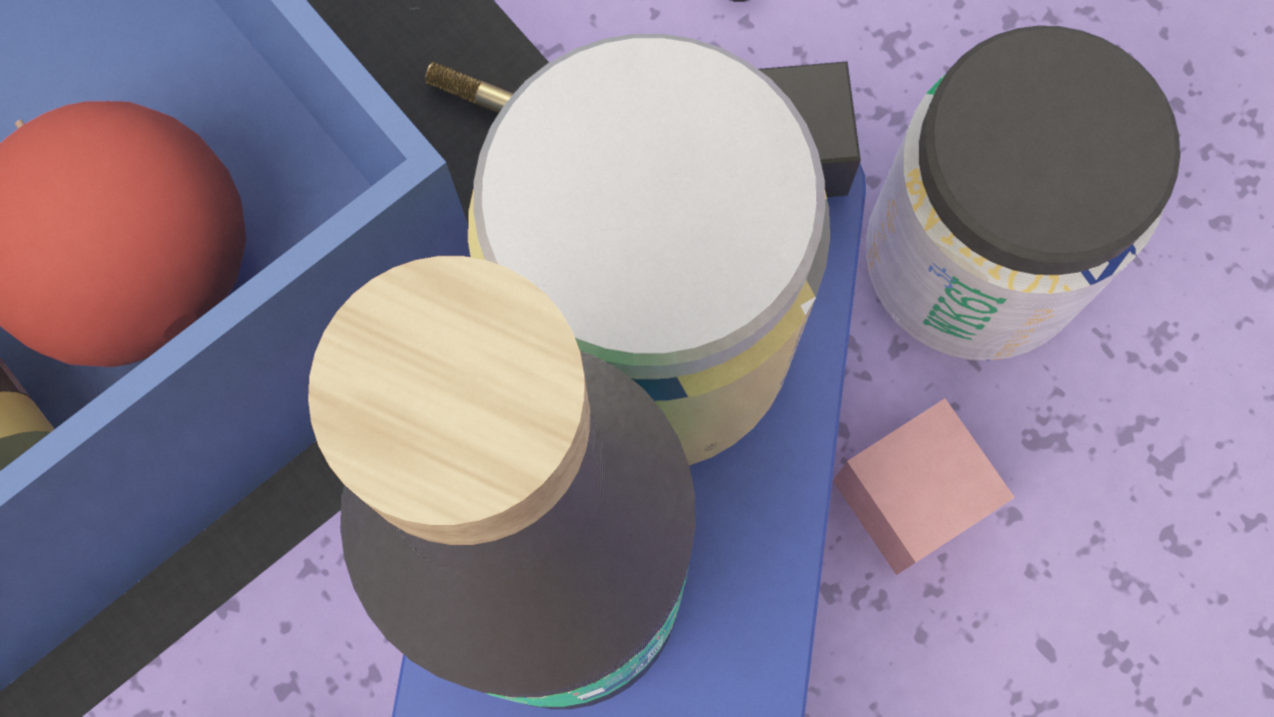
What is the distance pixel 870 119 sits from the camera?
0.503 metres

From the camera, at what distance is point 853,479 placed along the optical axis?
0.445 metres

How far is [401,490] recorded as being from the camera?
0.528ft

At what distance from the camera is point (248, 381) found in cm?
39.8

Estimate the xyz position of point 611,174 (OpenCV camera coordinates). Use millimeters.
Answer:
(-5, -37, 300)

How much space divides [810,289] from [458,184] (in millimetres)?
213

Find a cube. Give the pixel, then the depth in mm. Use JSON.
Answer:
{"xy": [921, 486], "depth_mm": 438}

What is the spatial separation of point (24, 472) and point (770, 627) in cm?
18.6

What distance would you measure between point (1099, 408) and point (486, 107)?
0.725 feet

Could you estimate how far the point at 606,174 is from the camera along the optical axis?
0.300 meters

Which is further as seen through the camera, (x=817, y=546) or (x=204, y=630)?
(x=204, y=630)

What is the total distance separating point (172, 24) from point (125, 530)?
184 mm

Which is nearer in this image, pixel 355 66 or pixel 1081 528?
pixel 355 66

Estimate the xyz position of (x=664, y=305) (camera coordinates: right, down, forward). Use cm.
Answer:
(0.5, -1.0, 29.3)

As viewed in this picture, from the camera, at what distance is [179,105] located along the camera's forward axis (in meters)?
0.503

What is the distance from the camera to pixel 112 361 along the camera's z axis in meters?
0.443

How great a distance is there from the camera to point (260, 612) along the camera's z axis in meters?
0.465

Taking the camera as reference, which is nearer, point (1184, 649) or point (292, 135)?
point (1184, 649)
